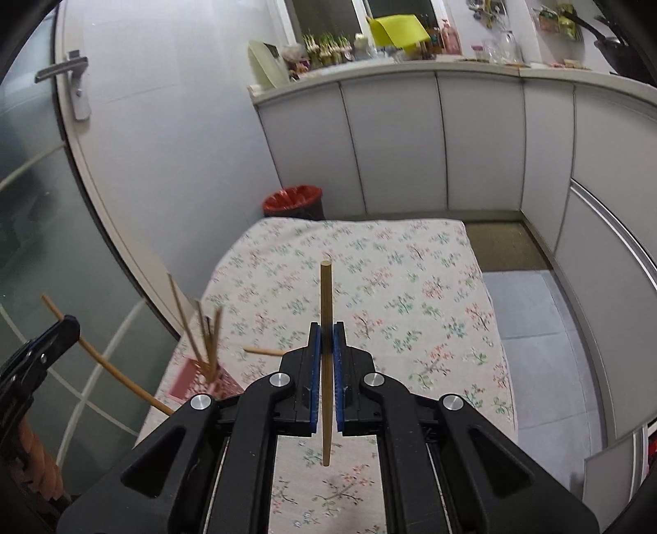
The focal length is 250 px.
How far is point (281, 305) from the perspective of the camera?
0.498m

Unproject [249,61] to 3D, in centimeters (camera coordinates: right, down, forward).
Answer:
(-37.1, -96.9, 84.4)

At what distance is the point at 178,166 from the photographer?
0.607 m

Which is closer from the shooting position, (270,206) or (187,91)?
(187,91)

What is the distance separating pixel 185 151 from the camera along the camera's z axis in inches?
24.60

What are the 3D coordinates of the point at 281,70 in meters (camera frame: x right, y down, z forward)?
(-0.259, -1.100, 1.068)

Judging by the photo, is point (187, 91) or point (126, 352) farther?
point (187, 91)

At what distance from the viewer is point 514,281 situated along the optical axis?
75.4cm

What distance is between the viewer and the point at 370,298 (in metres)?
0.461

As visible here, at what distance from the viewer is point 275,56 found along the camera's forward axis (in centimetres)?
102.0

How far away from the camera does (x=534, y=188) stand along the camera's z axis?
768mm

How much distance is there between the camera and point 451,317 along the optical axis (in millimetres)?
380

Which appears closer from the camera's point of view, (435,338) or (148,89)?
(435,338)

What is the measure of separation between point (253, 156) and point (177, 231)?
51.5 cm

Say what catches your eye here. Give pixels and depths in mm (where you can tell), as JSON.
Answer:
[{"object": "red bin", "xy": [294, 201]}, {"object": "glass door", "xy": [37, 185]}, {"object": "flowered cloth", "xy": [411, 288], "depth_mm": 455}, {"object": "pink basket", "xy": [205, 380]}]

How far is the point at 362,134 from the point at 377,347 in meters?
0.894

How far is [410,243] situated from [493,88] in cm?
81.8

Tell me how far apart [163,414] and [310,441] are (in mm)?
280
